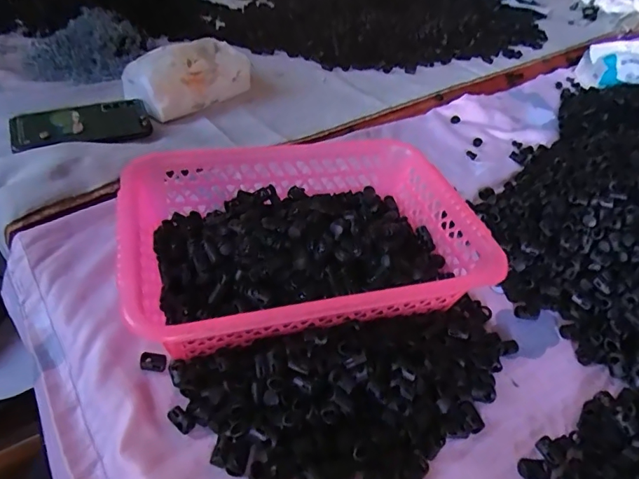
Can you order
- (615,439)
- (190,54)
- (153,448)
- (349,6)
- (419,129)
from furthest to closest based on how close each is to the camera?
(349,6)
(419,129)
(190,54)
(615,439)
(153,448)

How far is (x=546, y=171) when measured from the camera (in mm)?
606

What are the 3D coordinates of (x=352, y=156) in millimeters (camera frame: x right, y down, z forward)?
(34, -89, 513)

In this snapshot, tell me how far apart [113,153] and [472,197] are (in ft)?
1.40

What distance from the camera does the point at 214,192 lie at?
1.572 feet

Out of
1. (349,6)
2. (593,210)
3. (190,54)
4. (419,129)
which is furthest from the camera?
(349,6)

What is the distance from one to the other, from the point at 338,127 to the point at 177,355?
0.42 metres

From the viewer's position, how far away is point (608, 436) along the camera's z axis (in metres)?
0.36

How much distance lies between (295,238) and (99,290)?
178 millimetres

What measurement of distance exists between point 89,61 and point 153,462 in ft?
1.89

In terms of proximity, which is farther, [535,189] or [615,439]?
[535,189]

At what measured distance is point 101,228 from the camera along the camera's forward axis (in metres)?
0.47

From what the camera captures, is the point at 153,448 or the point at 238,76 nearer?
the point at 153,448

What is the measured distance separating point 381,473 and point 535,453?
0.12 m

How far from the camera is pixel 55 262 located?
1.402ft

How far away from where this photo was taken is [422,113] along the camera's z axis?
0.75 meters

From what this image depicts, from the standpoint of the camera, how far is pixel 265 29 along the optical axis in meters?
0.83

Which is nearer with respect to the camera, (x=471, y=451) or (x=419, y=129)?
(x=471, y=451)

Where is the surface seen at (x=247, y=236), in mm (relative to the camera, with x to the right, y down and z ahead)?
(-60, -3, 394)

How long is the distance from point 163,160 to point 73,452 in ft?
0.84

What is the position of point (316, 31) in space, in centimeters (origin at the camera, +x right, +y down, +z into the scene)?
(-0.7, -37.2, 84.9)

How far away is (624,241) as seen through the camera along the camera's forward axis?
1.561ft

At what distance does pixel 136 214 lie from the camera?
39.0 cm
